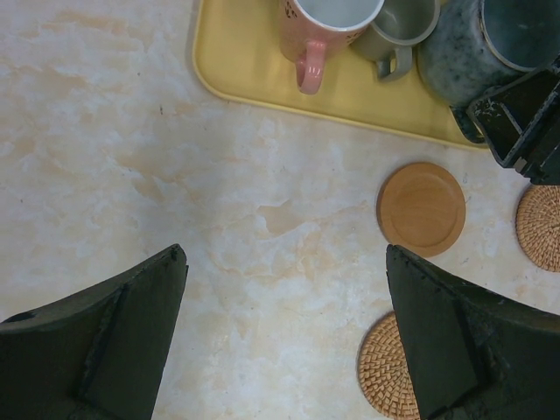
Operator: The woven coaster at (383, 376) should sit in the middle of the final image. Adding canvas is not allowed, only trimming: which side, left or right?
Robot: left
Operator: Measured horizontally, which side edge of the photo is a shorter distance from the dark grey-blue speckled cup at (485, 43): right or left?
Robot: right
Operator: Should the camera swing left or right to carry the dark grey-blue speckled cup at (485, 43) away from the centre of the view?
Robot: left
